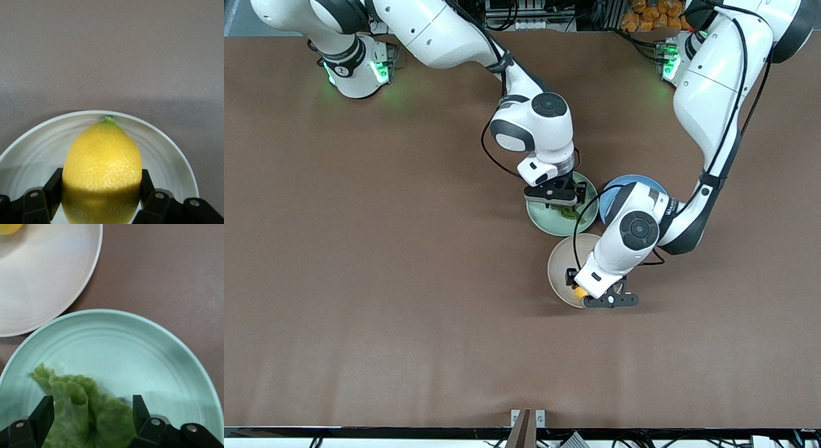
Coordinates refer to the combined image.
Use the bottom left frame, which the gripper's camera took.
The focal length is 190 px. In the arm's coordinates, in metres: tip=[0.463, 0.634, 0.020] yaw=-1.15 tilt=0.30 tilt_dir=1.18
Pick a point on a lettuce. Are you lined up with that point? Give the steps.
Lettuce: at (79, 409)
Going straight down, the gripper lands at: (93, 401)
Gap right in the picture ≈ -0.008 m
Gap up in the picture ≈ -0.004 m
Picture right, in the arm's axes = (cos(yaw), sin(yaw)) = (cos(-1.15), sin(-1.15)) = (0.408, -0.913)
Picture up, in the arm's axes = (-sin(yaw), cos(yaw)) = (0.913, 0.408)
Move = gap right × picture right + gap up × picture up = -0.008 × (0.408, -0.913) + (-0.004) × (0.913, 0.408) = (-0.007, 0.006) m
Goal = tip + move = (0.463, 0.634) + (-0.007, 0.006) = (0.456, 0.640) m
Length of the move = √((-0.007)² + 0.006²) = 0.009 m
Lined up (within 0.02 m)? 0.009 < 0.02, so yes
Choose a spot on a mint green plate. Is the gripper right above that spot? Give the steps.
Mint green plate: at (142, 352)
Going straight down, the gripper lands at: (93, 401)
Gap right in the picture ≈ 0.044 m
Gap up in the picture ≈ 0.043 m
Picture right, in the arm's axes = (cos(yaw), sin(yaw)) = (cos(-1.15), sin(-1.15)) = (0.408, -0.913)
Picture up, in the arm's axes = (-sin(yaw), cos(yaw)) = (0.913, 0.408)
Move = gap right × picture right + gap up × picture up = 0.044 × (0.408, -0.913) + 0.043 × (0.913, 0.408) = (0.057, -0.023) m
Goal = tip + move = (0.463, 0.634) + (0.057, -0.023) = (0.520, 0.611) m
Length of the move = √(0.057² + (-0.023)²) = 0.061 m
Lined up (within 0.02 m)? 0.061 ≥ 0.02, so no
